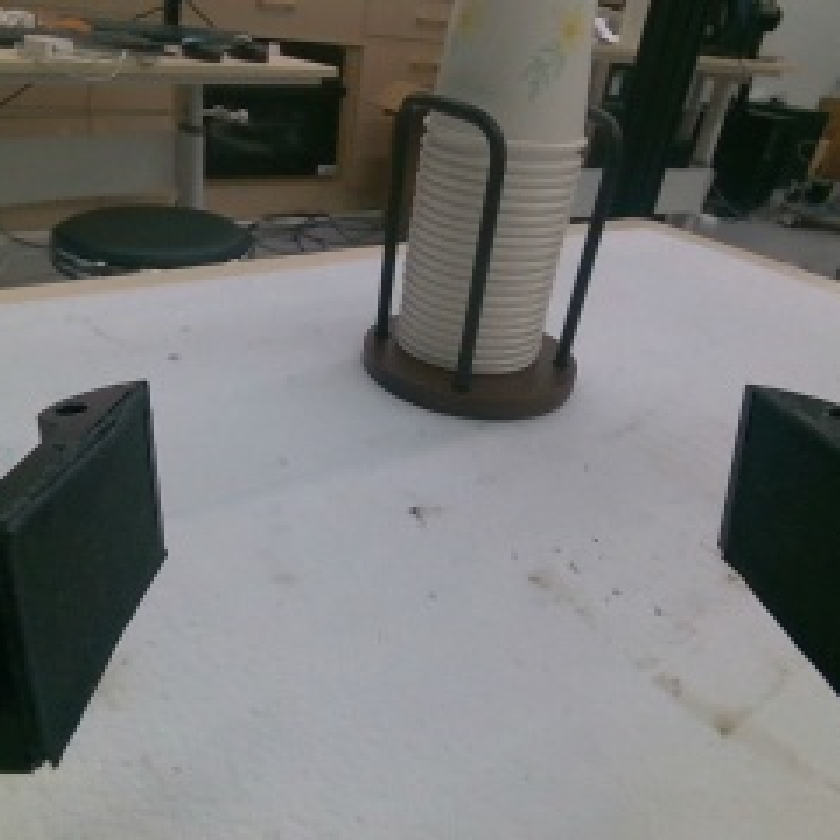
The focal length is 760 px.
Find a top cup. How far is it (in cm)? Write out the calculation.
Location: (516, 61)
Edge pixels: (441, 60), (588, 74)
Size in the image = √((588 − 441)² + (74 − 60)²) = 148 px
True size ≈ 6.0 cm
Depth = focal length × true size ÷ size in the image = 760 × 6.0 ÷ 148 = 30.8 cm
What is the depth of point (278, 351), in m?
0.387
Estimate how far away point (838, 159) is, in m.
3.821
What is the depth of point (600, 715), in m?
0.208
